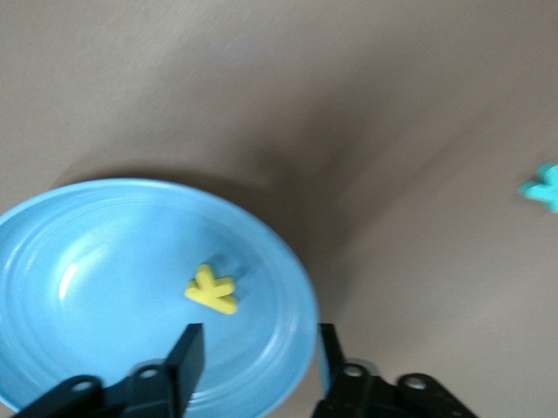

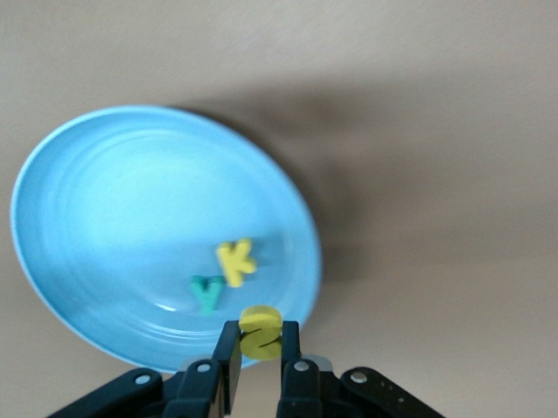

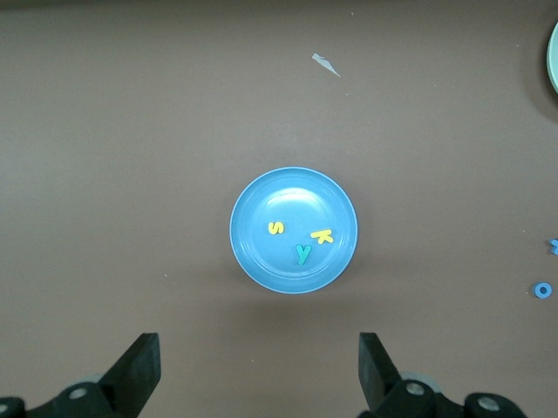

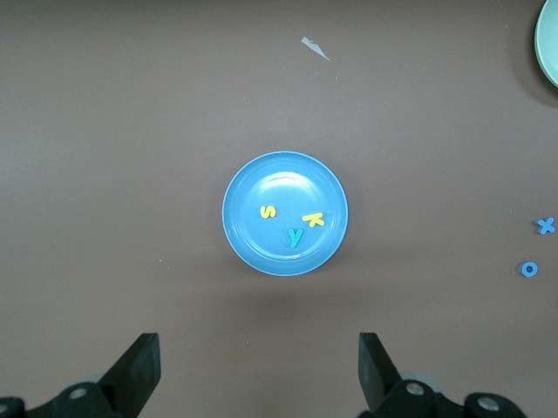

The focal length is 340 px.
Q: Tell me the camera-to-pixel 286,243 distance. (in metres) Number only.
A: 0.551
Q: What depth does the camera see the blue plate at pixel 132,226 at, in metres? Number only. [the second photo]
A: 0.229
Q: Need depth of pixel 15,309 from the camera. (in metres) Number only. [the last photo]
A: 0.587
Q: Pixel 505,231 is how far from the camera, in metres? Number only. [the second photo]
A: 0.221
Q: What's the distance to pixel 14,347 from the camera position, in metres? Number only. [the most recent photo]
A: 0.593
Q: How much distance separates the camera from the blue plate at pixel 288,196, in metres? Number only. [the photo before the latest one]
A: 0.539
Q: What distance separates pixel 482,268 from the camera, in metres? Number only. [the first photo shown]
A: 0.236
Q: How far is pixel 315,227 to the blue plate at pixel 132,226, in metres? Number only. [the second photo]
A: 0.125
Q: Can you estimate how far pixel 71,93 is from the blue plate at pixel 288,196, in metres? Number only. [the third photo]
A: 0.395
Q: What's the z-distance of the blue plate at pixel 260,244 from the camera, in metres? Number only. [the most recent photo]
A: 0.551
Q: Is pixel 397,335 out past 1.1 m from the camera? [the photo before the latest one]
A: No
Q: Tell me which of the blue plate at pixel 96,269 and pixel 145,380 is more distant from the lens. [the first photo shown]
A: blue plate at pixel 96,269
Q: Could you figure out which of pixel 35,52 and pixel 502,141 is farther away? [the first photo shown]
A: pixel 502,141
